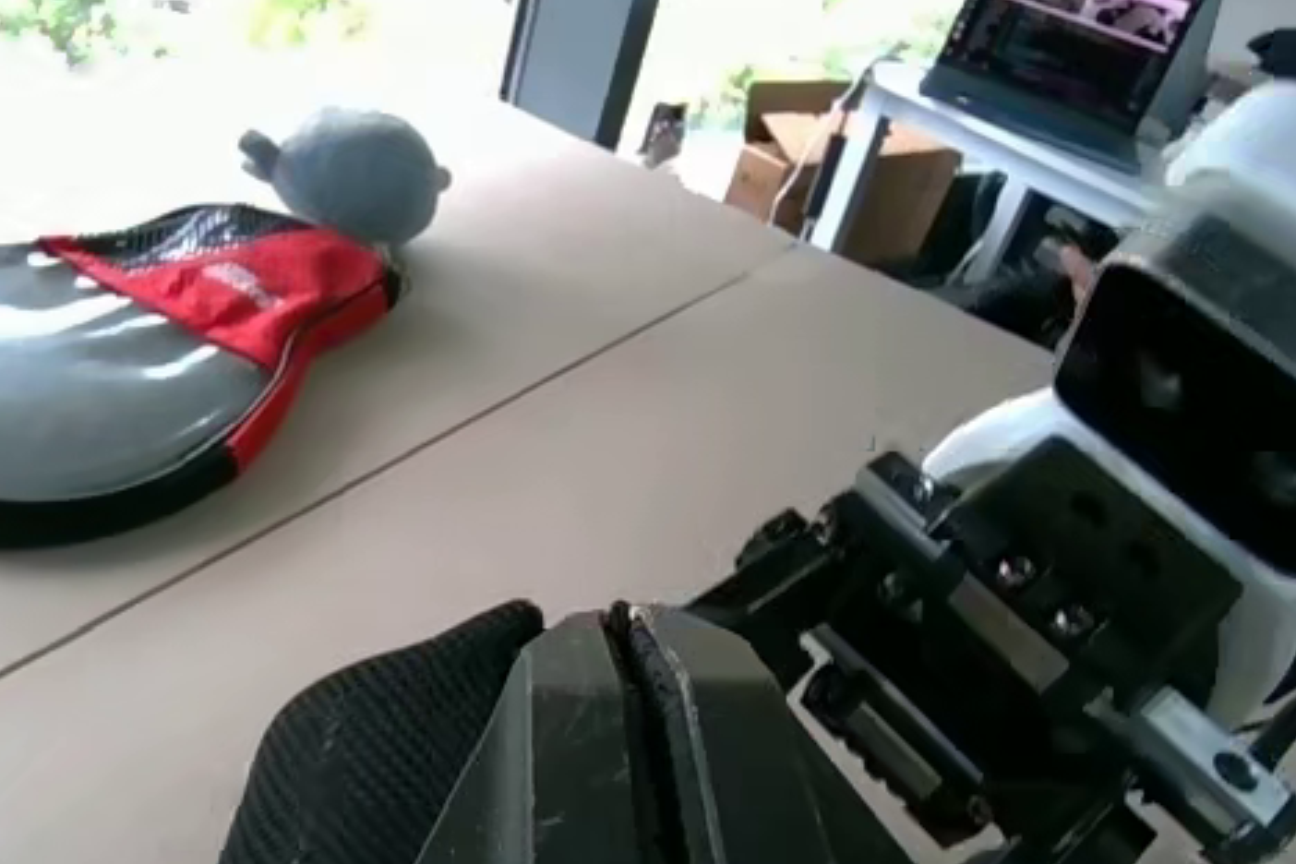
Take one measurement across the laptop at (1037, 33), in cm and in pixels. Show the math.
True size ≈ 24.1 cm
Endpoints: (965, 7), (1163, 80)
Size in pixels = √((1163 - 965)² + (80 - 7)²) = 211 px
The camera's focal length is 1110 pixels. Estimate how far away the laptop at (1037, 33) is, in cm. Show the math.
Depth = focal length × true size / size in pixels = 1110 × 24.1 / 211 = 126.8 cm
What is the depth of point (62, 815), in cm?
26.4
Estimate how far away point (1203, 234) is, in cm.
13.1
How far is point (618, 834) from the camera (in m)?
0.064
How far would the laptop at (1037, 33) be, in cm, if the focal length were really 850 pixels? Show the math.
Depth = focal length × true size / size in pixels = 850 × 24.1 / 211 = 97.1 cm
